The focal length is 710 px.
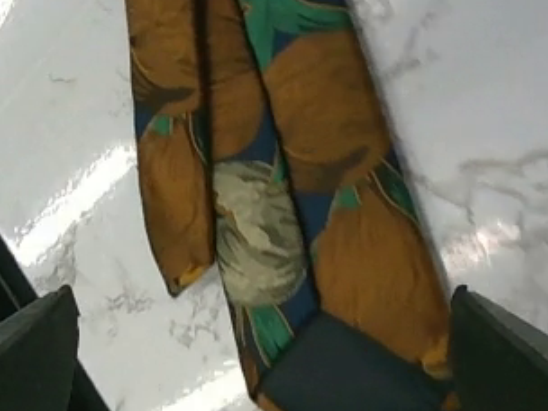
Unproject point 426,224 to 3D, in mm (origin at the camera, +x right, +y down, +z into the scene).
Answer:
(47, 6, 217)

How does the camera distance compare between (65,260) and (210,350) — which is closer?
(210,350)

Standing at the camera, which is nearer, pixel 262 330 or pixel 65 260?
pixel 262 330

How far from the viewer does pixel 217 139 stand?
0.237m

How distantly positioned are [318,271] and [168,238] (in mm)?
57

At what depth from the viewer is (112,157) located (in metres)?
0.270

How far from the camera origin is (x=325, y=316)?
9.19 inches

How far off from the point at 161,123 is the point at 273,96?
0.041m

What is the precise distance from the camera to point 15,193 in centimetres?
30.2

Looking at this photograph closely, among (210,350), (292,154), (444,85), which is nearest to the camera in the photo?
(444,85)

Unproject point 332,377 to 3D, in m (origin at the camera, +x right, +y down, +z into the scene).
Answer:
(0.020, 0.058, 0.236)

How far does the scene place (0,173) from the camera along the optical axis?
0.303m

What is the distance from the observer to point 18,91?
28.5 cm

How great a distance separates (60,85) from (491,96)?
6.44 inches

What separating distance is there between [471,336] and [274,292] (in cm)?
11.3

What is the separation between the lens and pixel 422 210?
217mm

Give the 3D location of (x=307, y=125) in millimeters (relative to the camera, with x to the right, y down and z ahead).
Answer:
(10, -25, 223)

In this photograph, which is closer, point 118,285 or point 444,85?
point 444,85

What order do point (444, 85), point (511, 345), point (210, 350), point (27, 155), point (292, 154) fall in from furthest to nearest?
point (27, 155) > point (210, 350) > point (292, 154) > point (444, 85) > point (511, 345)

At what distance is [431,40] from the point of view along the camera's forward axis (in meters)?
0.203

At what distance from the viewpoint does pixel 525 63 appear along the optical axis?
0.192m

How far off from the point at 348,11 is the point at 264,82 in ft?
0.121

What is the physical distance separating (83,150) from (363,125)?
0.393ft
